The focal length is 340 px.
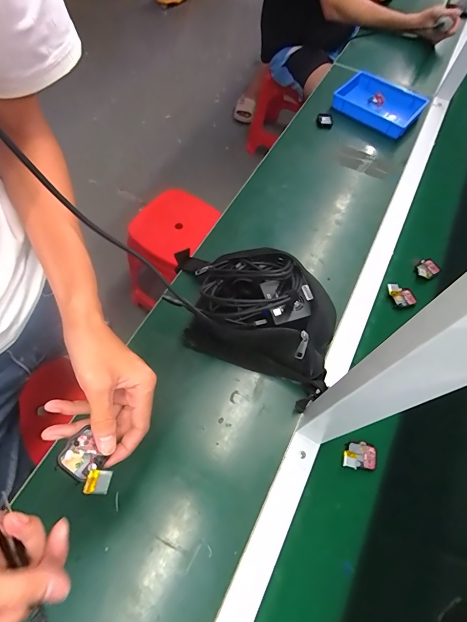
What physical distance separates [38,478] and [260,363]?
341 mm

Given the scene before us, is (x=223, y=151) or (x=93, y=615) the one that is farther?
(x=223, y=151)

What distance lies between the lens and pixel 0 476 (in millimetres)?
541

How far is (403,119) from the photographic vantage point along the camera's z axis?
34.05 inches

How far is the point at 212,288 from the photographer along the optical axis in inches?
20.04

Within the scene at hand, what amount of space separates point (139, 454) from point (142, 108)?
192.8cm

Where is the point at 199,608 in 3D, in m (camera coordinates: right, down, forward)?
(-0.041, 0.354, 0.406)

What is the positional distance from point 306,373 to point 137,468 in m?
0.28

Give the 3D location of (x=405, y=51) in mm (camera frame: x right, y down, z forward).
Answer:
(504, -761, 997)

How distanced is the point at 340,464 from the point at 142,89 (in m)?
2.21

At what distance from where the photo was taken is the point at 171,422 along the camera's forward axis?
510 millimetres

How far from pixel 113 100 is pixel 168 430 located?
1898 millimetres

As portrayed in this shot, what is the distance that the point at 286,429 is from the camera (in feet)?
1.67

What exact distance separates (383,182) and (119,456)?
769mm

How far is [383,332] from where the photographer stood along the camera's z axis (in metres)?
0.59

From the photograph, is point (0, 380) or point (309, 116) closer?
point (0, 380)

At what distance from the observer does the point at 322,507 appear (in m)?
0.47

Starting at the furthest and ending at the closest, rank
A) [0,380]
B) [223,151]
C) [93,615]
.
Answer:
[223,151] → [0,380] → [93,615]

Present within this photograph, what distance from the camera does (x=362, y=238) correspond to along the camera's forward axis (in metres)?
0.71

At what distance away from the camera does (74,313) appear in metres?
0.32

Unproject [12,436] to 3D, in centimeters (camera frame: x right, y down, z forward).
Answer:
(-37.9, 21.5, 58.5)

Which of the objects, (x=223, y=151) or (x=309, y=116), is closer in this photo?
(x=309, y=116)

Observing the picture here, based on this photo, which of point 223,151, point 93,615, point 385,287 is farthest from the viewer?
point 223,151
